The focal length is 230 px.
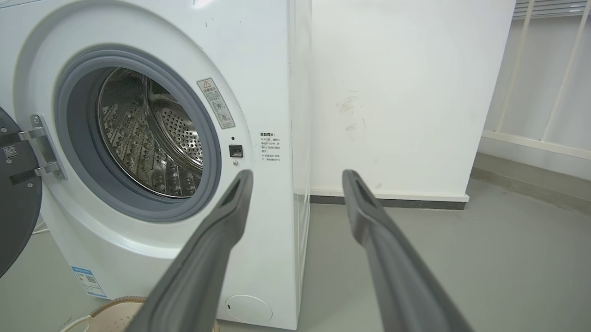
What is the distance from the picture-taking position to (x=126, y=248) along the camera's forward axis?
50.9cm

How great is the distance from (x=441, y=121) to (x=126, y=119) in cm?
113.2

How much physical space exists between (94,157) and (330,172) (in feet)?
2.71

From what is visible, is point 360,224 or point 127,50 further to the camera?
point 127,50

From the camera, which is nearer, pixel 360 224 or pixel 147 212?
pixel 360 224

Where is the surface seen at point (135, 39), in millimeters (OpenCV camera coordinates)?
(-244, -193, 339)

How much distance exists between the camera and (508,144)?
1.30m

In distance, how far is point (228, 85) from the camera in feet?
1.08

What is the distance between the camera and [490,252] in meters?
0.78

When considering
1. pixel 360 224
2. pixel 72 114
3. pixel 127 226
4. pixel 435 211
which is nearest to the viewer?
pixel 360 224

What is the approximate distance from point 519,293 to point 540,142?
103.9 cm

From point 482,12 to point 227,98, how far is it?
952 millimetres

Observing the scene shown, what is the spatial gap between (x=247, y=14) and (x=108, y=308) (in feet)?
2.13

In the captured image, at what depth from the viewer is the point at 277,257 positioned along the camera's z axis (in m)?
0.46

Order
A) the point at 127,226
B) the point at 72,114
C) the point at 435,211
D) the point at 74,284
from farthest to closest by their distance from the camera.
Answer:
the point at 435,211
the point at 74,284
the point at 127,226
the point at 72,114

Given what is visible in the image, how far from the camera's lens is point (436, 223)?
3.055ft

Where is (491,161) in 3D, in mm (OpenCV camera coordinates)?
(1185, -20, 1315)

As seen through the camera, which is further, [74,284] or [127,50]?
[74,284]

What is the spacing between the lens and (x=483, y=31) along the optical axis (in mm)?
762

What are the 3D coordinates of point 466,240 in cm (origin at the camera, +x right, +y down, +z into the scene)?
(65.6, 28.8, 83.7)

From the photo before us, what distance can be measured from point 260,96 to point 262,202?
0.18 m

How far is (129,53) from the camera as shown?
1.137 ft

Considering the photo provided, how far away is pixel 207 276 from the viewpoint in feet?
0.21
